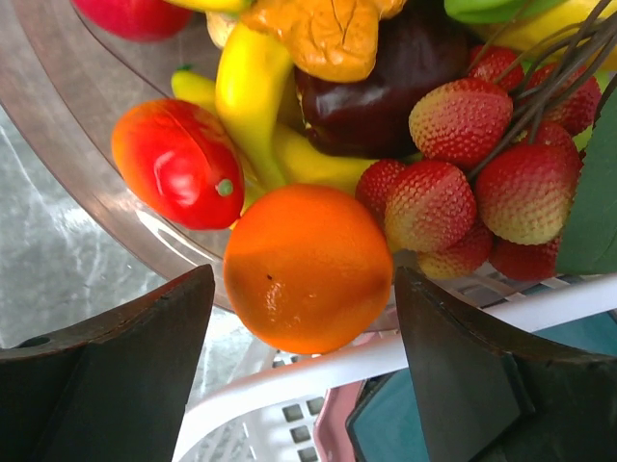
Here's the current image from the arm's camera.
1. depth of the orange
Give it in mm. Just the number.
142
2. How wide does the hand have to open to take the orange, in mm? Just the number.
69
